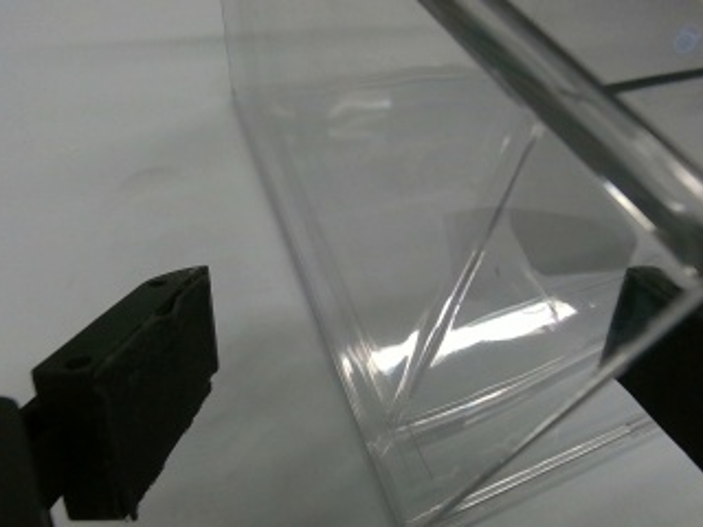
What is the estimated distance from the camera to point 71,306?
0.148 m

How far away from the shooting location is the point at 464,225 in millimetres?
183

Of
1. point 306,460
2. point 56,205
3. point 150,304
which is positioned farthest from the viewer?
point 56,205

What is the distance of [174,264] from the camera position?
16.0cm

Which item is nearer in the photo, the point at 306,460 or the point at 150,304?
the point at 150,304

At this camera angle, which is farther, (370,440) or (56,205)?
(56,205)

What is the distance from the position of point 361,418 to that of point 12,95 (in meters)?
0.199

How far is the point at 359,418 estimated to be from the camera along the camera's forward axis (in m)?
0.134

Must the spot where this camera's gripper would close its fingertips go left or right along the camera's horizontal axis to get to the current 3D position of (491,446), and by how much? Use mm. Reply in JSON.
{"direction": "right", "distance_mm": 25}

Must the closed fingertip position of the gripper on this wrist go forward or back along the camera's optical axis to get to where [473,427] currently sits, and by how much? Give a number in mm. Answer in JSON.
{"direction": "forward", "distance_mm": 20}

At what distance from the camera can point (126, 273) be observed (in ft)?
0.515

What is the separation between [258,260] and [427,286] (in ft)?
0.192

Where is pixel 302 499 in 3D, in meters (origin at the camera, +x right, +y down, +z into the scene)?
(-0.012, 0.060, 0.121)

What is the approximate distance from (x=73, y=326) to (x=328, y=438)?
8.3cm

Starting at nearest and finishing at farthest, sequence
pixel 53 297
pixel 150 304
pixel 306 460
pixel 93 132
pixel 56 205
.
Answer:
pixel 150 304 < pixel 306 460 < pixel 53 297 < pixel 56 205 < pixel 93 132

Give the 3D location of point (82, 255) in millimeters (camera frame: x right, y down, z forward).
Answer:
(-88, -3, 159)

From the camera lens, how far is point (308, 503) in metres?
0.120

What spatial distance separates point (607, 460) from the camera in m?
0.132

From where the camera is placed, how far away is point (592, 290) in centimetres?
16.9

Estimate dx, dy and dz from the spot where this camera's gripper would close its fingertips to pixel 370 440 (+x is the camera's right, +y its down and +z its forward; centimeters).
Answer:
(-0.9, 4.1, 1.8)

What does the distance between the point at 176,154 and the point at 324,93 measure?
0.076 meters

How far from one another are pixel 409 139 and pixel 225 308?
4.42 inches

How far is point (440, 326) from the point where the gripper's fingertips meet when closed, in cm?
4.3

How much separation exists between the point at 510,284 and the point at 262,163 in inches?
4.18

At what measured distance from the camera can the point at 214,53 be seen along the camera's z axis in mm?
239

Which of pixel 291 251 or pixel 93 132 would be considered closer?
pixel 291 251

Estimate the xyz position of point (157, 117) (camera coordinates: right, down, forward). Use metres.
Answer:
(-0.082, -0.062, 0.205)
